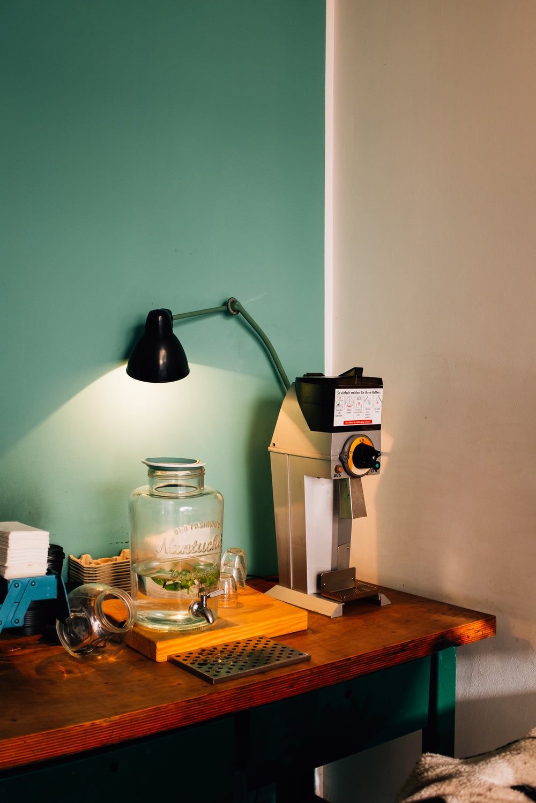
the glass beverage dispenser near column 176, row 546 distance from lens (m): 2.0
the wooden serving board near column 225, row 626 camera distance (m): 2.0
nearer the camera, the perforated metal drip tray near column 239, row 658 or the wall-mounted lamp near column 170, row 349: perforated metal drip tray
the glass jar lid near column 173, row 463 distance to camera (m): 2.0
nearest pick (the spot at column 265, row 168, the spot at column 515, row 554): spot at column 515, row 554
